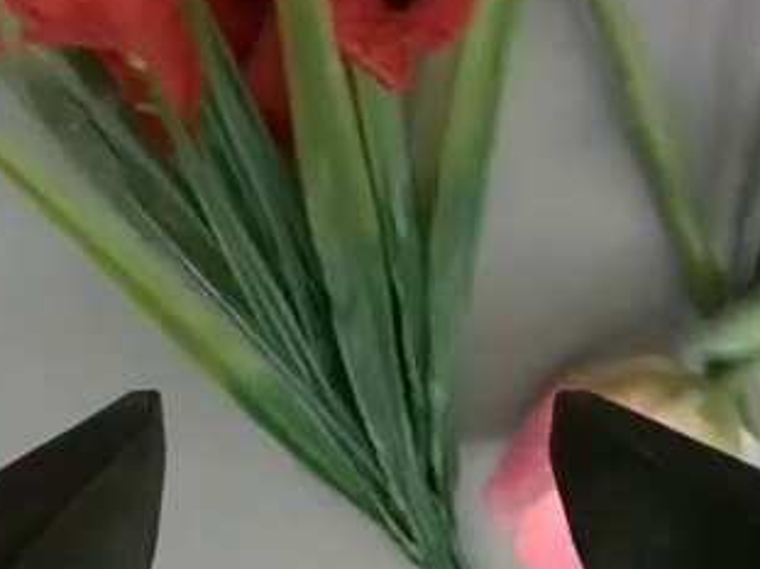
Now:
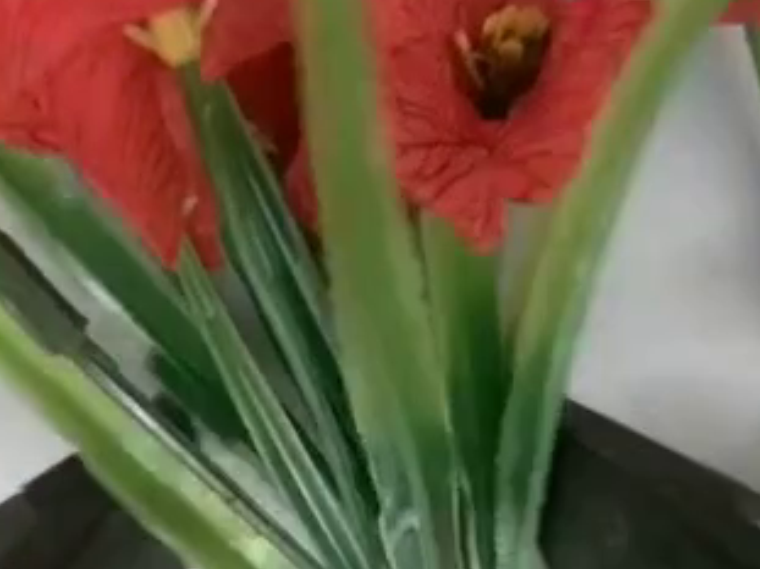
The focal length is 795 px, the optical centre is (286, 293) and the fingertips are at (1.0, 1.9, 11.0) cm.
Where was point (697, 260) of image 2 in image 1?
[555, 131]
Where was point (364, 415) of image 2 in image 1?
[320, 224]
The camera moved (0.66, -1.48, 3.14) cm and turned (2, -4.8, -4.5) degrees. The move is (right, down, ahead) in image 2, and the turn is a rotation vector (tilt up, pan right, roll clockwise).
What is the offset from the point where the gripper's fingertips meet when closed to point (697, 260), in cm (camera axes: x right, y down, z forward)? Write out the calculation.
In image 1: (555, 131)
Lens distortion: small
Without the rotation = (555, 131) rotated by (-2, 4.8, 4.5) degrees = (641, 180)
Disparity in y = 180 - 260 = -80 px
Pixels from centre = 180 - 293 = -113 px
Depth = (focal length * move down - pixels from centre * move ahead) / disparity = (795 * (-1.48) - (-113) * 3.14) / (-80) = (-1176.6 - (-354.82)) / (-80) = -821.78 / (-80) = 10.3 cm
Right of the camera = (x - centre x) * depth / focal length = (697 - 286) * 10.3 / 795 = 5.3 cm
Down from the camera = (y - centre y) * depth / focal length = (260 - 293) * 10.3 / 795 = -0.4 cm
Offset = (right, down, depth) - fingertips = (5.3, -0.4, 10.3) - (1.0, 1.9, 11.0) = (4.3, -2.3, -0.7) cm
Between the fingers? no
